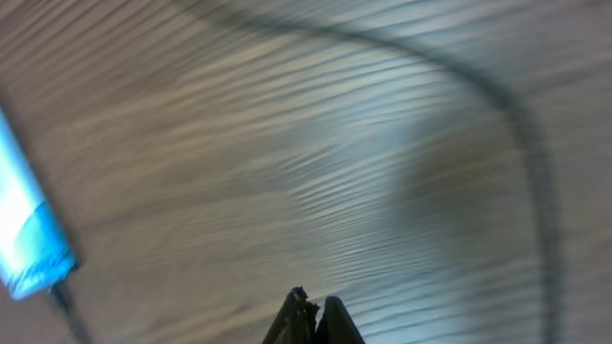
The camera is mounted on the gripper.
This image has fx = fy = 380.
Q: What's the depth of the spot at pixel (x=500, y=99) in this frame in inches?
A: The depth is 7.9 inches.
Q: depth from camera for the spot at pixel (x=206, y=319)
Give it in inches.
A: It's roughly 11.1 inches from the lens.
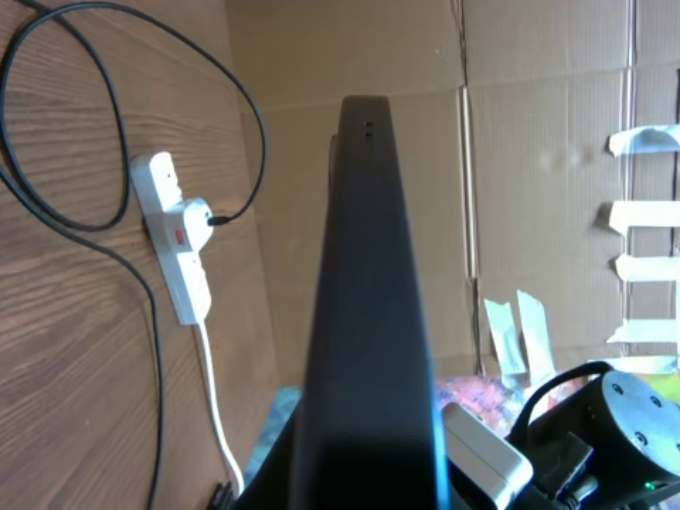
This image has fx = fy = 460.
Q: What's the depth of the spot at pixel (x=584, y=422) in this frame in inches?
A: The depth is 9.3 inches.
Q: depth from camera for the spot at pixel (x=6, y=275)
Give it in inches.
A: It's roughly 12.0 inches from the lens.
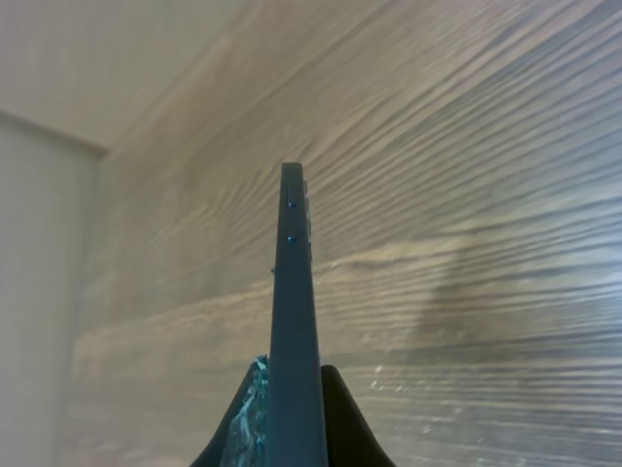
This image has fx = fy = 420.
Q: What's the depth of the spot at pixel (x=202, y=309) in this frame in inches?
A: The depth is 18.5 inches.
Q: depth from camera for the spot at pixel (x=232, y=84)
Give it in inches.
A: It's roughly 20.9 inches from the lens.
